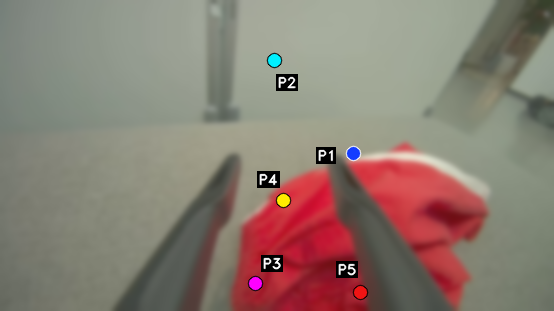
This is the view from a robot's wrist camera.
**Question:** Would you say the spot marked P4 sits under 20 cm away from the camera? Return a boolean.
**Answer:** True

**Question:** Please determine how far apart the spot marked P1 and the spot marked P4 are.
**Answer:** Roughly 18 cm.

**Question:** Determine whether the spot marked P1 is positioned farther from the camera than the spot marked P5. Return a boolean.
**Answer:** True

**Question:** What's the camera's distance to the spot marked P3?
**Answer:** Roughly 12 cm.

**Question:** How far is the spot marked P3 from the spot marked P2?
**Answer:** Roughly 60 cm.

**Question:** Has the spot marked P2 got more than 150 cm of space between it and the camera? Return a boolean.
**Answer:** False

